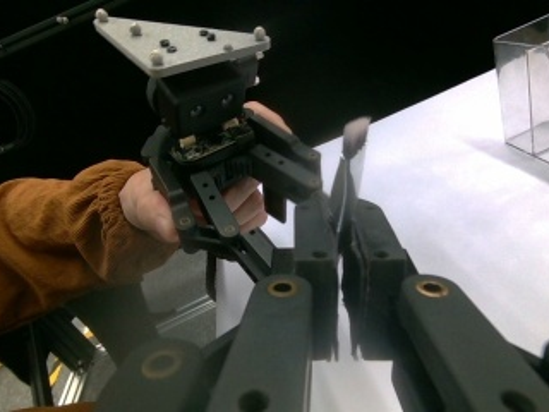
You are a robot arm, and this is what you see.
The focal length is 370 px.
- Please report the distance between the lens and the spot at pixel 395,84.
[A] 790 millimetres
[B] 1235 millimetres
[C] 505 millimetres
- A
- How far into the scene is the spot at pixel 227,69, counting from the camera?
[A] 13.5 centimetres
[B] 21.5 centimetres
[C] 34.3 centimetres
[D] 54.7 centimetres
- B
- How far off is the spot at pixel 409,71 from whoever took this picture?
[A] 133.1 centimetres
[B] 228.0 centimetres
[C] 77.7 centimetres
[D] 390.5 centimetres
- C
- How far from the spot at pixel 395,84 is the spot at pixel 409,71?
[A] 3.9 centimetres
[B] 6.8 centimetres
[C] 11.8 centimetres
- A
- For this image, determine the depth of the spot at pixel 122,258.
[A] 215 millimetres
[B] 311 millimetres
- B
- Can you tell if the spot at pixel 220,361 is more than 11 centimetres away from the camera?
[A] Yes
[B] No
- B
